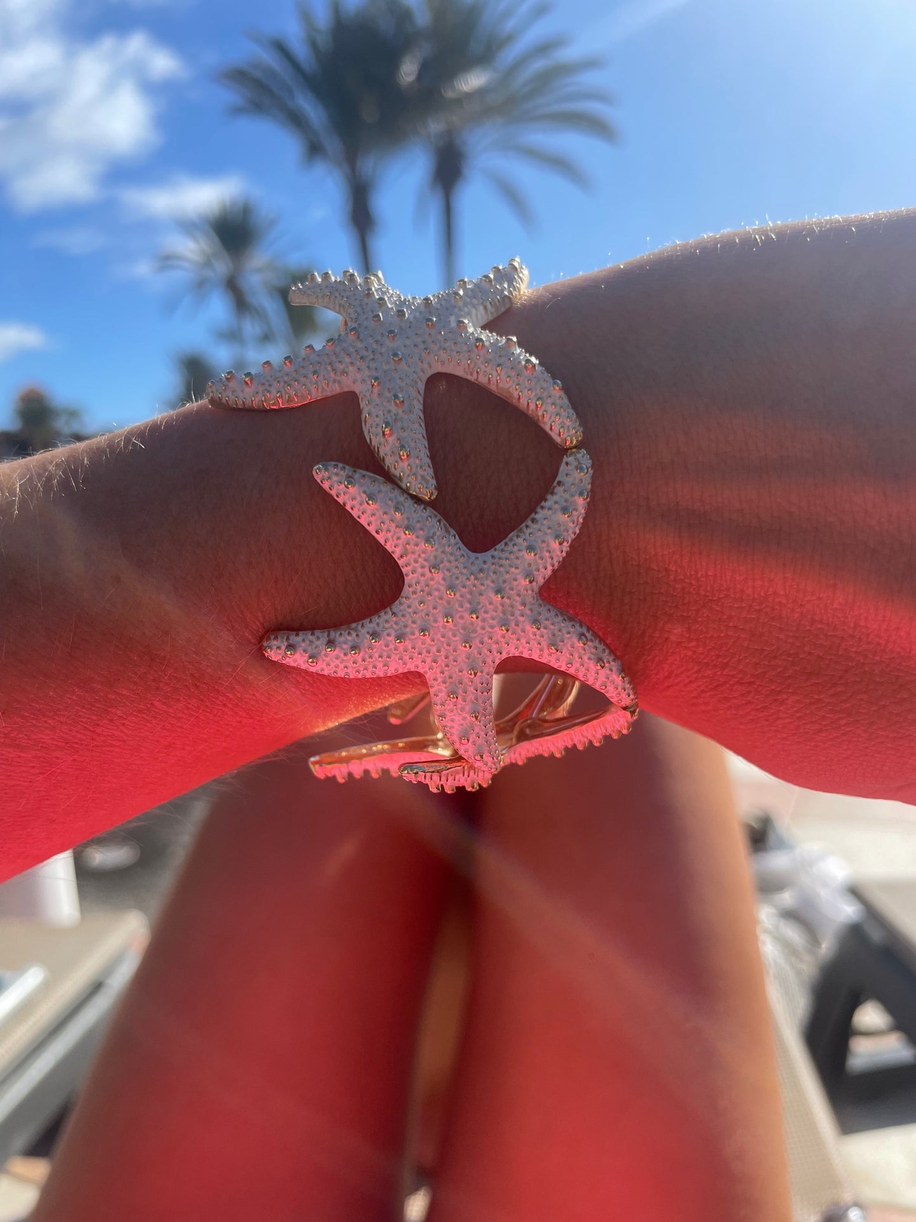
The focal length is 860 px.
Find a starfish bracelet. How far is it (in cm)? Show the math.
Position in the image: (424, 545)
Opposite edges: (380, 274), (501, 765)
Size in the image = √((501 − 380)² + (765 − 274)²) = 506 px
Actual size ≈ 7.4 cm
Distance from the camera = focal length × actual size / size in the image = 860 × 7.4 / 506 = 12.6 cm
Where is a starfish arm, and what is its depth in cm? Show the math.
Position in the image: (343, 648)
Opposite edges: (263, 650), (408, 652)
Size in the image = √((408 − 263)² + (652 − 650)²) = 145 px
Actual size ≈ 2.1 cm
Distance from the camera = focal length × actual size / size in the image = 860 × 2.1 / 145 = 12.5 cm
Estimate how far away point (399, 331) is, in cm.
12.6
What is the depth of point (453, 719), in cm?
13.1
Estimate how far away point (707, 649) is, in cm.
13.8
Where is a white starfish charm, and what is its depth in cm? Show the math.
Position in the image: (404, 362)
Opposite edges: (206, 387), (540, 366)
Size in the image = √((540 − 206)² + (387 − 366)²) = 335 px
Actual size ≈ 4.9 cm
Distance from the camera = focal length × actual size / size in the image = 860 × 4.9 / 335 = 12.6 cm
